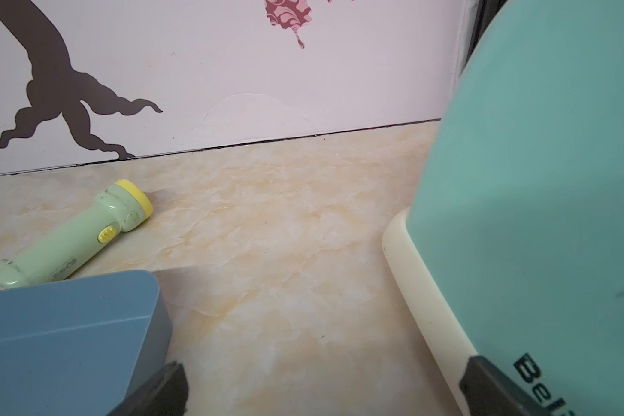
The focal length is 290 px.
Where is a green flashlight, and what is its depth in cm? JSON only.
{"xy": [71, 240], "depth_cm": 26.6}
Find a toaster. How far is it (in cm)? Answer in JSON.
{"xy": [593, 187], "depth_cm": 9.1}
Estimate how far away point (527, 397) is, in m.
0.074
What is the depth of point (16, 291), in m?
0.204
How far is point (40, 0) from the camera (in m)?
0.350
